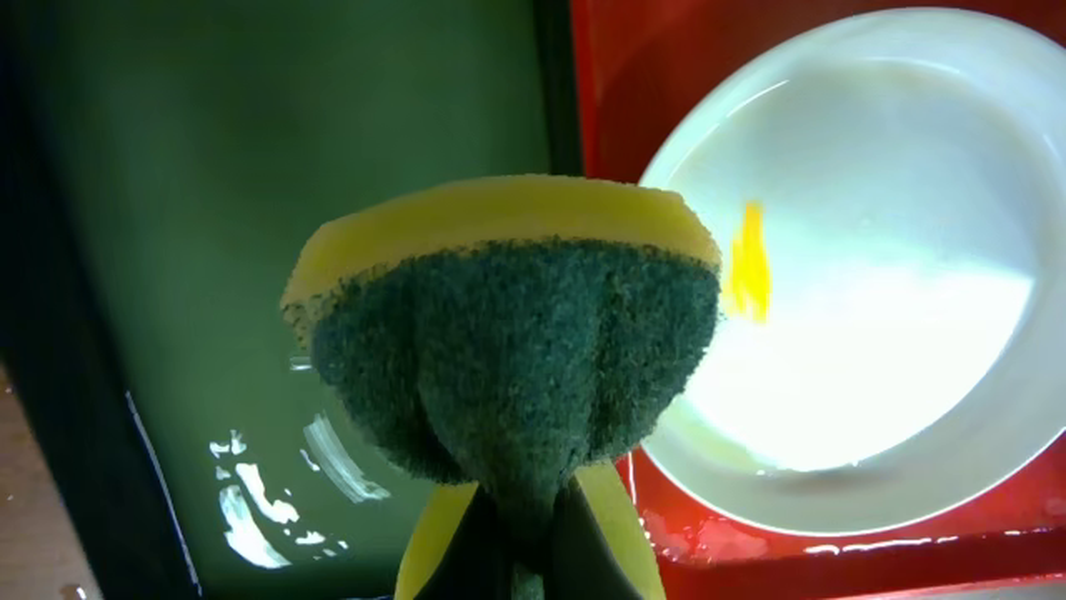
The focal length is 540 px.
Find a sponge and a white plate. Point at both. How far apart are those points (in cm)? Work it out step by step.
Sponge: pixel (502, 302), depth ≈ 6.7 cm
White plate: pixel (863, 407), depth ≈ 21.5 cm
Offset across the image ≈ 14.2 cm
Depth offset = 21.5 − 6.7 = 14.8 cm
Distance = √(offset across the image² + depth offset²) = √(14.2² + 14.8²) = 20.5 cm
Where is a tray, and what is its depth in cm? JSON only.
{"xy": [657, 47], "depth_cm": 18.0}
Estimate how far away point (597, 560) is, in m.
0.06
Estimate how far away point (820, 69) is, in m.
0.18
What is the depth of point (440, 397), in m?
0.07
